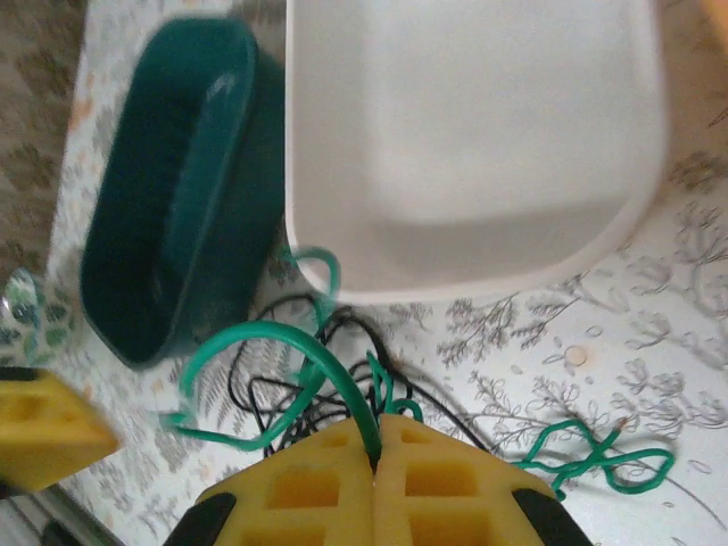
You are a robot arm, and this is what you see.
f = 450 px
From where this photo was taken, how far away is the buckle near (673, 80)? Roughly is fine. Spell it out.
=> not in view
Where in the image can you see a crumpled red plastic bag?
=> not in view
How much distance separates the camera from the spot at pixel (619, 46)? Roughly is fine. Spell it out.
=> eight inches
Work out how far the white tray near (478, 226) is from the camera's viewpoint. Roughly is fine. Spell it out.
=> nine inches
